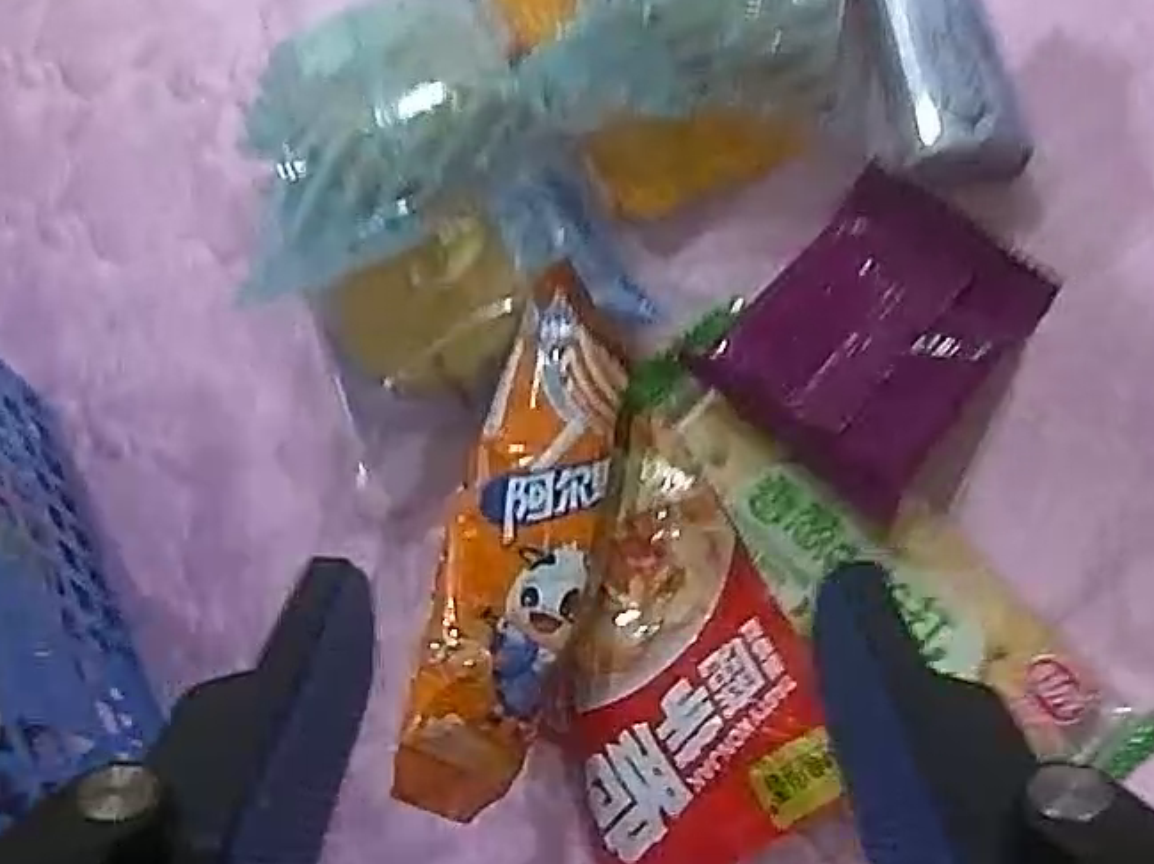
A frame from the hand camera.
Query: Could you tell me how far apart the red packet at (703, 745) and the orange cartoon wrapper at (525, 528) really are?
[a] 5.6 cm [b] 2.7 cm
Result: a
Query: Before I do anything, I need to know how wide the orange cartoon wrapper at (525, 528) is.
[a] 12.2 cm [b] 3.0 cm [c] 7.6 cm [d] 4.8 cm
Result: b
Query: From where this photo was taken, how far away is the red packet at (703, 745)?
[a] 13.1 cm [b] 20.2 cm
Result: b
